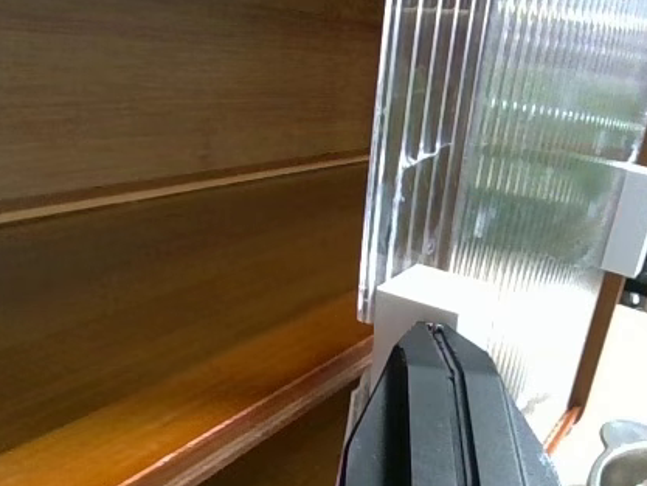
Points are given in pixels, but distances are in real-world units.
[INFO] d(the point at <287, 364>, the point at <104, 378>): 3.2in
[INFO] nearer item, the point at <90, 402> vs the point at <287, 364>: The point at <90, 402>
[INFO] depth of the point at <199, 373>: 10.4in
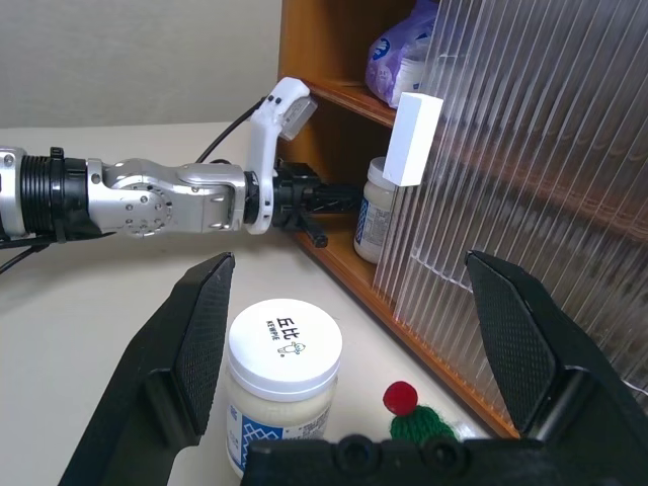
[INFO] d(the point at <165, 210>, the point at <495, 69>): 9.2in
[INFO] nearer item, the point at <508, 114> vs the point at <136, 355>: The point at <136, 355>
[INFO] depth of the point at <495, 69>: 8.2in
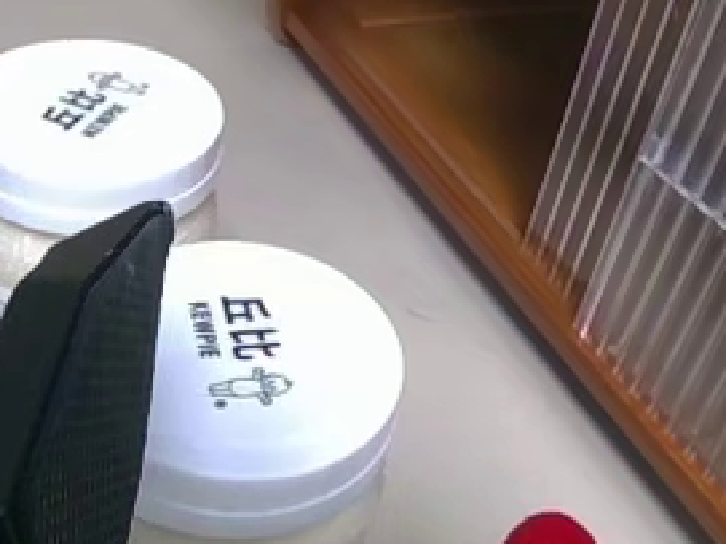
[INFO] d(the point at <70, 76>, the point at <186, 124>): 1.1in
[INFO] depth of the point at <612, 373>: 11.2in
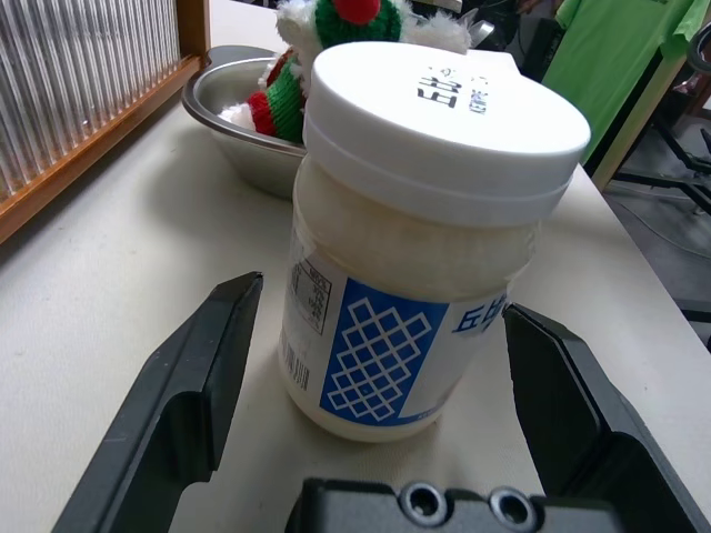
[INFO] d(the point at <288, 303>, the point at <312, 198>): 1.5in
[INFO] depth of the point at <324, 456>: 5.1in
